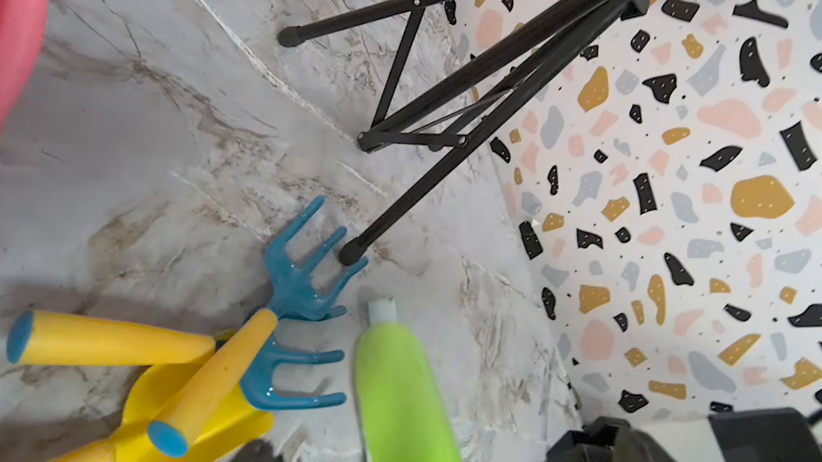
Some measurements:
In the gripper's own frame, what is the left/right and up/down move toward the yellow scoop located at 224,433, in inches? Left: 6 in, down: 8 in
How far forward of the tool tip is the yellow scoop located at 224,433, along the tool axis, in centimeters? 15 cm
